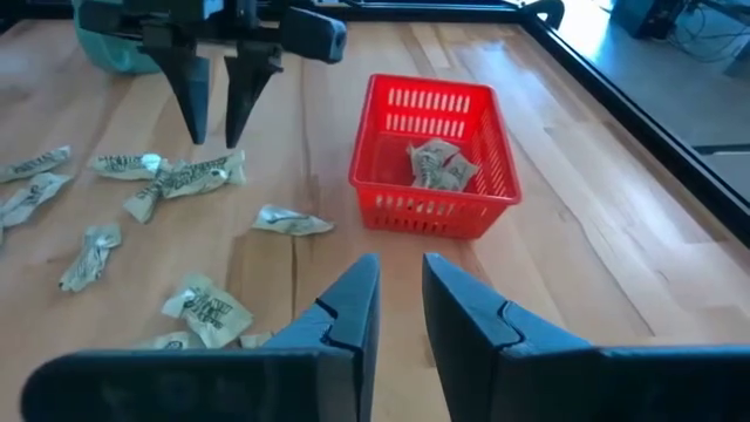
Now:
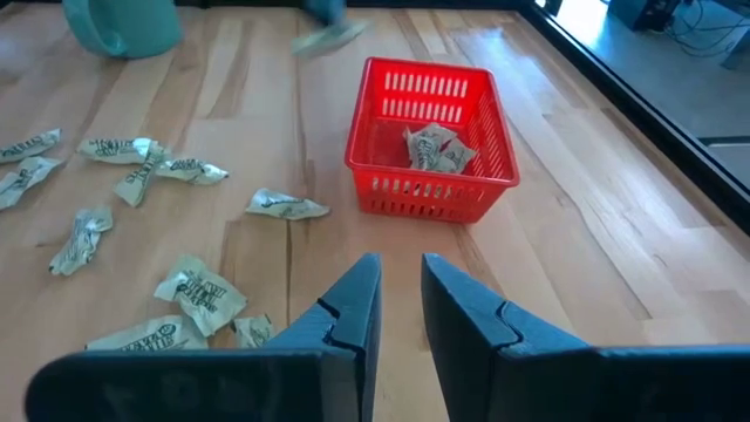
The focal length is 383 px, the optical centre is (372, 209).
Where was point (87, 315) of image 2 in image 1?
[96, 332]
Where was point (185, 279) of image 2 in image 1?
[192, 296]
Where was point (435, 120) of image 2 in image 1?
[438, 135]
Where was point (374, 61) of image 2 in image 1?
[378, 77]
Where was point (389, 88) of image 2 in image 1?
[393, 104]
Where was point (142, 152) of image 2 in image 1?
[150, 168]
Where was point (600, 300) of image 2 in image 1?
[602, 316]
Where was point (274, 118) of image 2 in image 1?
[279, 134]
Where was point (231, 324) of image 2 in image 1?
[237, 340]
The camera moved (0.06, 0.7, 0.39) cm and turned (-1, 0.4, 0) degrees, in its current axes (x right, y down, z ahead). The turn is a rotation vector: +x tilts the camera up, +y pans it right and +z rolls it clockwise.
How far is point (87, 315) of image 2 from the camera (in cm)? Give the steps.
In image 1: (96, 332)
Lens distortion: small
Without the rotation = (96, 332) rotated by (1, -0.4, 0) degrees = (93, 325)
Disparity in y = 325 − 315 = 10 px
Pixels from centre = 325 − 209 = 116 px
Depth = (focal length × move down − pixels from centre × move ahead) ÷ disparity = (383 × 0.7 − 116 × 0.39) ÷ 10 = (268.1 − 45.24) ÷ 10 = 222.86 ÷ 10 = 22.3 cm
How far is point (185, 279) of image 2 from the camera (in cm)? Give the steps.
In image 1: (192, 296)
Lens distortion: small
Without the rotation = (192, 296) rotated by (1, -0.4, 0) degrees = (189, 289)
Disparity in y = 289 − 279 = 10 px
Pixels from centre = 289 − 209 = 80 px
Depth = (focal length × move down − pixels from centre × move ahead) ÷ disparity = (383 × 0.7 − 80 × 0.39) ÷ 10 = (268.1 − 31.2) ÷ 10 = 236.9 ÷ 10 = 23.7 cm
